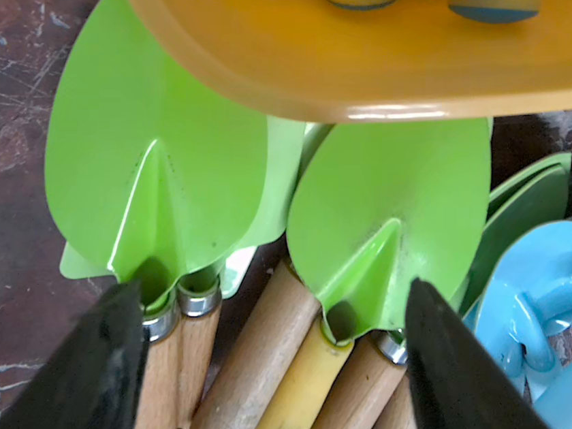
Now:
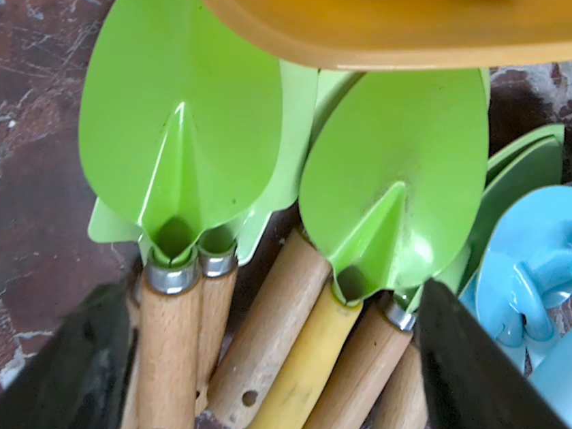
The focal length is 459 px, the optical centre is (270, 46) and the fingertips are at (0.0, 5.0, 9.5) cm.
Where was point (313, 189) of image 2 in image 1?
[301, 226]
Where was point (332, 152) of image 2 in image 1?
[322, 189]
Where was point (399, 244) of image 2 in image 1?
[392, 282]
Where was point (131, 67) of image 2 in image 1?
[100, 104]
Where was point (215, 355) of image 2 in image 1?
[198, 392]
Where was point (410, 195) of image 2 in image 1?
[405, 232]
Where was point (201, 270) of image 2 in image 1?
[180, 311]
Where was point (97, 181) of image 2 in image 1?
[65, 225]
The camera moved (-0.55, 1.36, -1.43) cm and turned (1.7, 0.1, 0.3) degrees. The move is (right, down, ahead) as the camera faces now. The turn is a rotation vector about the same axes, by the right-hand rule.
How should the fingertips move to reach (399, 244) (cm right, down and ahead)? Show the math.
In image 1: (392, 282)
Lens distortion: small
Corrected for the turn = (392, 282) rotated by (-1.7, -0.1, -0.3) degrees = (394, 299)
Shift in y = 299 - 244 = 55 px
Pixels from centre = 299 - 46 = 253 px
Depth = (focal length * move down - pixels from centre * move ahead) / shift = (459 * 1.36 - 253 * (-1.43)) / 55 = (624.24 - (-361.79)) / 55 = 986.03 / 55 = 17.9 cm
Right of the camera ≈ 5.0 cm
Down from the camera ≈ 7.2 cm
Offset = (right, down, depth) - fingertips = (5.0, 7.2, 17.9) - (0.0, 5.0, 9.5) = (5.0, 2.2, 8.4) cm
Between the fingers? no
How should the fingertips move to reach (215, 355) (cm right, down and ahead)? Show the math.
In image 1: (198, 392)
Lens distortion: small
Corrected for the turn = (198, 392) rotated by (-1.7, -0.1, -0.3) degrees = (197, 414)
Shift in y = 414 - 355 = 59 px
Pixels from centre = 414 - 46 = 368 px
Depth = (focal length * move down - pixels from centre * move ahead) / shift = (459 * 1.36 - 368 * (-1.43)) / 59 = (624.24 - (-526.24)) / 59 = 1150.48 / 59 = 19.5 cm
Right of the camera ≈ -2.3 cm
Down from the camera ≈ 12.3 cm
Offset = (right, down, depth) - fingertips = (-2.3, 12.3, 19.5) - (0.0, 5.0, 9.5) = (-2.3, 7.3, 10.0) cm
Between the fingers? no
